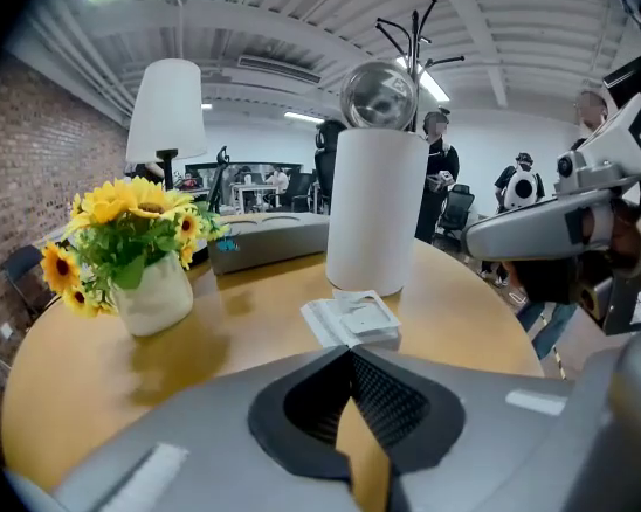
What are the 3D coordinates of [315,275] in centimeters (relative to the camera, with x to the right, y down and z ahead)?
(-0.9, 3.3, 30.0)

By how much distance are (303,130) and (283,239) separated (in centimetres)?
521.7

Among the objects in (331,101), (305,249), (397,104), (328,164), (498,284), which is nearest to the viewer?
(397,104)

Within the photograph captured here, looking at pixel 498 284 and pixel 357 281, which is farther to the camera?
pixel 498 284

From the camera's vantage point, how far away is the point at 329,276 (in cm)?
28.2

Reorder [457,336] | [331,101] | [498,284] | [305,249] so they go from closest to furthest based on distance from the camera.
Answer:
1. [457,336]
2. [305,249]
3. [498,284]
4. [331,101]

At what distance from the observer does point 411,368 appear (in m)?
0.06

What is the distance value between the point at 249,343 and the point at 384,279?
0.18 meters

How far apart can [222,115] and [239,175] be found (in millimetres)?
1616

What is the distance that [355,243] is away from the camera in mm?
225

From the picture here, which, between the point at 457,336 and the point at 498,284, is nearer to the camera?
the point at 457,336

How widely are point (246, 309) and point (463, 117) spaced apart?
400.6 centimetres

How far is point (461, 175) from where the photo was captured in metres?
2.40

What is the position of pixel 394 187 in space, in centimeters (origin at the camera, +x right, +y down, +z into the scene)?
(8.2, -7.9, 18.1)

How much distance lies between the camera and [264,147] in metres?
4.08

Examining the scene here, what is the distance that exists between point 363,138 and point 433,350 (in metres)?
0.25

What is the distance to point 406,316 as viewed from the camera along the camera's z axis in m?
0.21

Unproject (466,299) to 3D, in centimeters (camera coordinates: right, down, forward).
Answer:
(24.1, 7.4, 23.1)

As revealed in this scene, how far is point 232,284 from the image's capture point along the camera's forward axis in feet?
0.87

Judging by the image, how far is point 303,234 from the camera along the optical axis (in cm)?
34.7

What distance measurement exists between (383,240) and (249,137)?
4.99 meters

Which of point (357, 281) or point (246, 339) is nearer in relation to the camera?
point (246, 339)

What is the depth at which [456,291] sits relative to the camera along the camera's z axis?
255 millimetres
